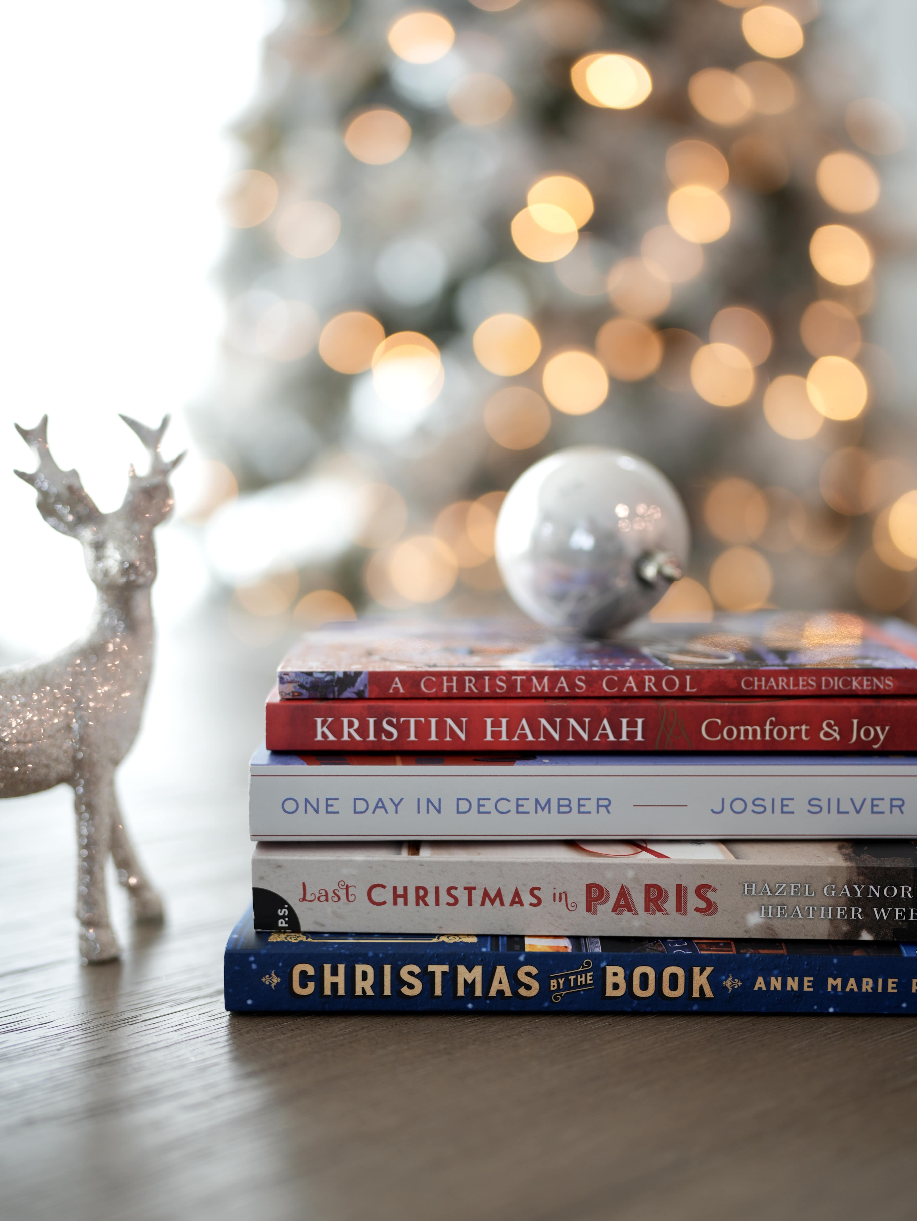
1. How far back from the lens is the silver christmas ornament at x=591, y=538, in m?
It's about 0.347 m away.
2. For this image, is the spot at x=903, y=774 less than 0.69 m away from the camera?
Yes
